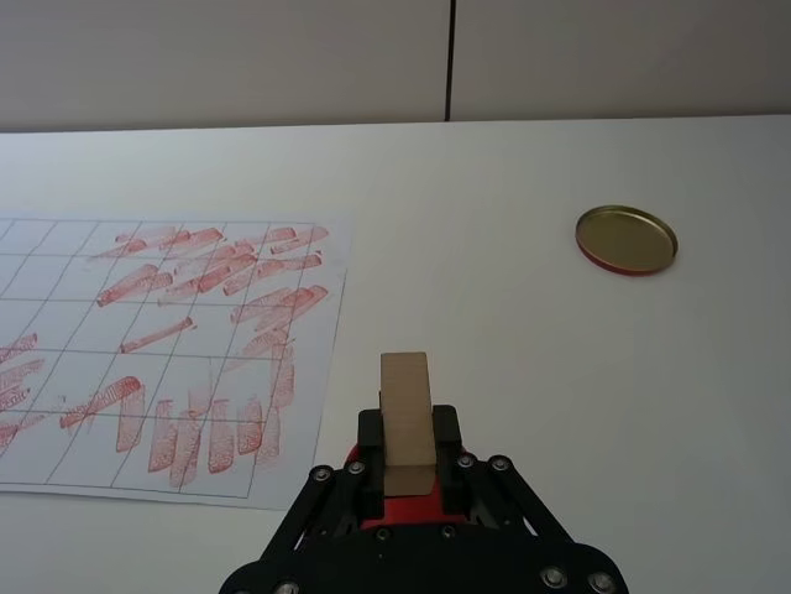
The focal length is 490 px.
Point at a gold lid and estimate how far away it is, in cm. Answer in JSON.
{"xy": [624, 240], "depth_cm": 33.0}
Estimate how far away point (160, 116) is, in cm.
43.1
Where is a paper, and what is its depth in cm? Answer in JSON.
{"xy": [166, 345], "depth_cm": 28.6}
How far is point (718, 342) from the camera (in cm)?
28.3
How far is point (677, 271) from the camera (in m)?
0.318
